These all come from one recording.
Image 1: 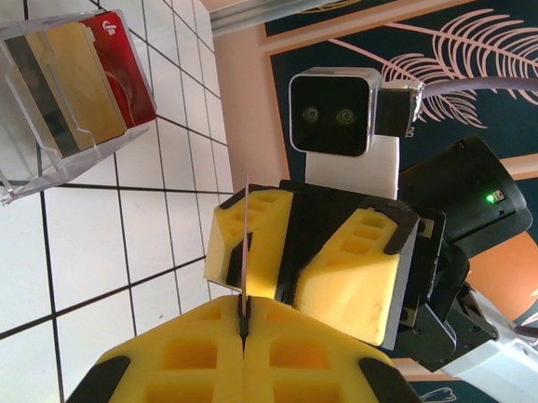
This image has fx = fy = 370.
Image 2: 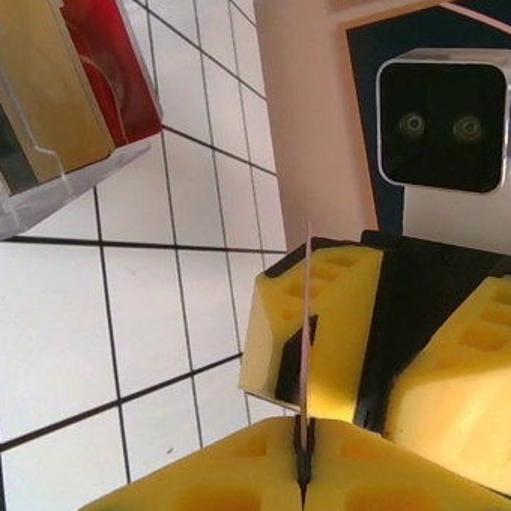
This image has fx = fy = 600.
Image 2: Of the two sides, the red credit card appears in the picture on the left.
